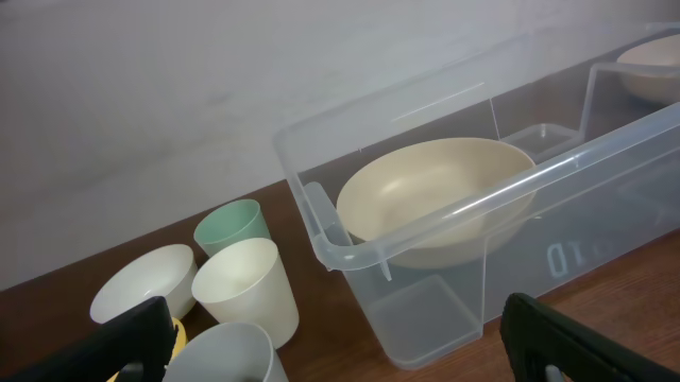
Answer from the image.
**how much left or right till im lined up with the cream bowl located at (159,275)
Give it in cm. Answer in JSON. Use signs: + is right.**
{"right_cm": -23.3}

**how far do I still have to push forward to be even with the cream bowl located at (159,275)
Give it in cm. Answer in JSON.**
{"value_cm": 27.7}

